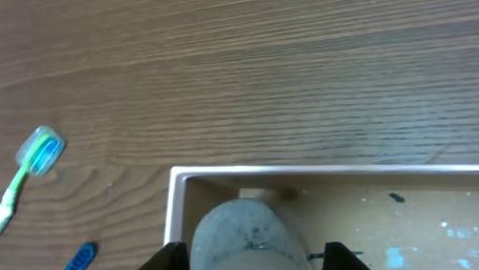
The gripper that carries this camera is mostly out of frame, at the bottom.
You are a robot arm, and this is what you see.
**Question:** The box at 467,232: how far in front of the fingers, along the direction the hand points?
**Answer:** 9.3 cm.

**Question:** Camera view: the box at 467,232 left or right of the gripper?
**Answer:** Right.

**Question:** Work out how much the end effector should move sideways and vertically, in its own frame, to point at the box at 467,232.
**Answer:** 13.3 cm right; 6.8 cm down.

